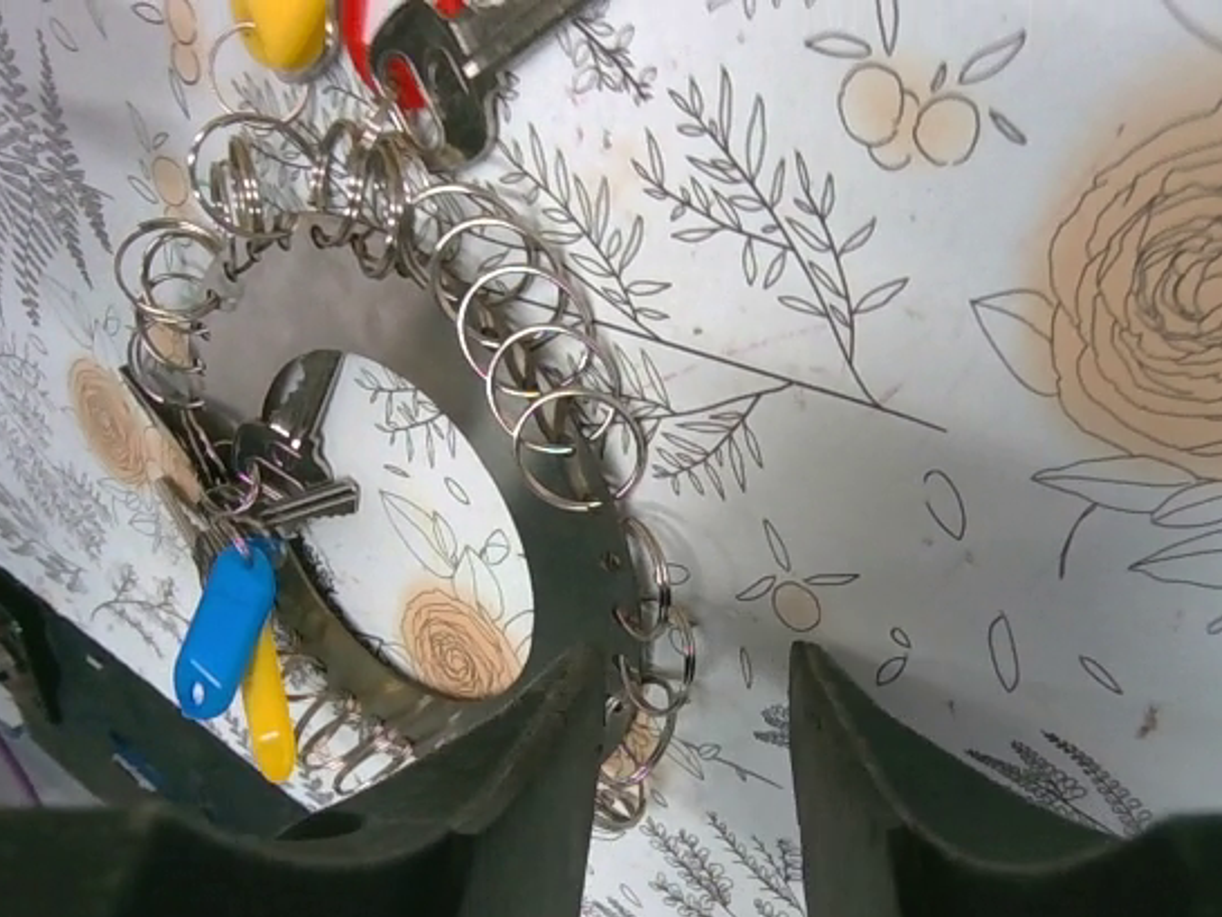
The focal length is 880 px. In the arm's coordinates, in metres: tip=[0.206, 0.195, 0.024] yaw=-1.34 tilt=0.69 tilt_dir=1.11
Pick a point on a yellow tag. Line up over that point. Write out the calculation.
Yellow tag: pixel (285, 39)
Going straight down, the gripper lands at: (734, 627)
Error right in the picture ≈ -0.087 m
Error up in the picture ≈ 0.096 m
Picture right, in the arm's axes = (cos(yaw), sin(yaw)) = (cos(-1.34), sin(-1.34)) = (0.229, -0.973)
Picture up, in the arm's axes = (-sin(yaw), cos(yaw)) = (0.973, 0.229)
Move = error right × picture right + error up × picture up = -0.087 × (0.229, -0.973) + 0.096 × (0.973, 0.229) = (0.073, 0.107) m
New position = tip + move = (0.206, 0.195) + (0.073, 0.107) = (0.279, 0.302) m
Distance to move = √(0.073² + 0.107²) = 0.130 m
Lined up before moving (within 0.02 m)? 0.130 ≥ 0.02, so no
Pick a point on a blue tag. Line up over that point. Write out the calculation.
Blue tag: pixel (241, 588)
Going straight down, the gripper lands at: (734, 627)
Error right in the picture ≈ -0.134 m
Error up in the picture ≈ -0.024 m (measured parallel to the ground, though from here the point appears above the landing spot)
Picture right, in the arm's axes = (cos(yaw), sin(yaw)) = (cos(-1.34), sin(-1.34)) = (0.229, -0.973)
Picture up, in the arm's axes = (-sin(yaw), cos(yaw)) = (0.973, 0.229)
Move = error right × picture right + error up × picture up = -0.134 × (0.229, -0.973) + (-0.024) × (0.973, 0.229) = (-0.054, 0.125) m
New position = tip + move = (0.206, 0.195) + (-0.054, 0.125) = (0.152, 0.320) m
Distance to move = √((-0.054)² + 0.125²) = 0.136 m
Lined up before moving (within 0.02 m)? 0.136 ≥ 0.02, so no
